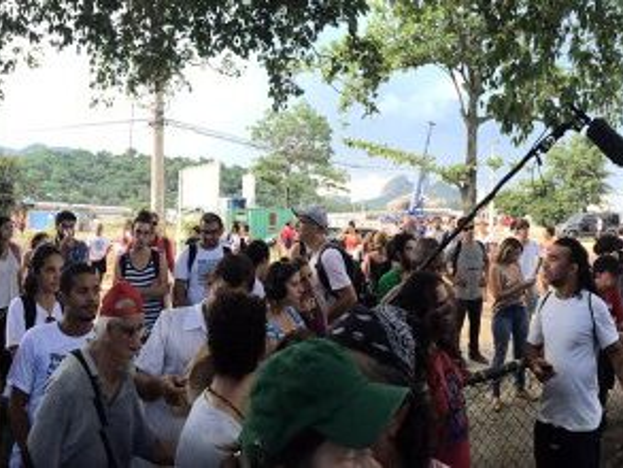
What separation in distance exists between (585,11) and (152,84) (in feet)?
13.3

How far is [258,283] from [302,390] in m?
4.57

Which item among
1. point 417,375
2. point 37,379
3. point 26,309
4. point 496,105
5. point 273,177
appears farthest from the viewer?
point 273,177

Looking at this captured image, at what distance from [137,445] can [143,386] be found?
1.48 feet

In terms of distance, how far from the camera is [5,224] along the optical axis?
28.5 ft

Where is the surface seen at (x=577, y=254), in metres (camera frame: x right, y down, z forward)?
(1.32, 0.10, 4.72)

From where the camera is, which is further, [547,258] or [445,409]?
[547,258]

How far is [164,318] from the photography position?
4.60 m

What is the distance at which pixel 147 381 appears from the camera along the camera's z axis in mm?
4207

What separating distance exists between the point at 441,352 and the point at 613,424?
4536 millimetres

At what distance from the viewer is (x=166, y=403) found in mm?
4268

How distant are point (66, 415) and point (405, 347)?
132 cm

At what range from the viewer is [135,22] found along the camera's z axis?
26.9 ft

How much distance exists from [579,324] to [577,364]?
200 mm

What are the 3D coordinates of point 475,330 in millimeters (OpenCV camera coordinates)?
(1806, 1073, 10625)

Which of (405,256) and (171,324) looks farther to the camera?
(405,256)

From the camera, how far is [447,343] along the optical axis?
3514 millimetres

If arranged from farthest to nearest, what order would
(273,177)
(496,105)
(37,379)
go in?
(273,177) → (496,105) → (37,379)

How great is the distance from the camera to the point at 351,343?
2.59 metres

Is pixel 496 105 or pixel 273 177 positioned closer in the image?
pixel 496 105

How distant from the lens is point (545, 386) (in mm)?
4705

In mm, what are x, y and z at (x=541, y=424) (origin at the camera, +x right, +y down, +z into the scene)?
(1144, 954, 4758)

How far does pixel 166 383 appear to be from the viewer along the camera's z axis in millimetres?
4224
